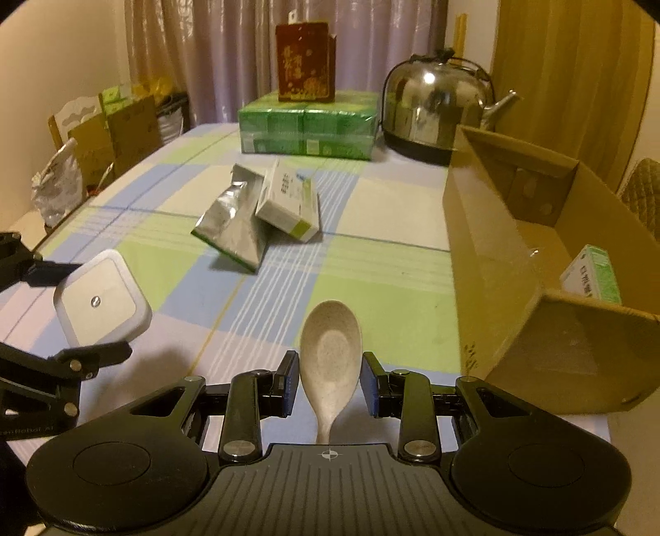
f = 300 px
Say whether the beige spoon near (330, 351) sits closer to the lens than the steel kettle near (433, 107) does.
Yep.
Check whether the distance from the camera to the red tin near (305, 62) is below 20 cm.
Nope.
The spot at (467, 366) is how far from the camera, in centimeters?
21.9 cm.
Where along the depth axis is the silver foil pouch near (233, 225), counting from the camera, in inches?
12.5 in.
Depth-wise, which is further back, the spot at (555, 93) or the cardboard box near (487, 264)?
The spot at (555, 93).
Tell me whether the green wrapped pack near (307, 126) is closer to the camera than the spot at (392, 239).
Nope.
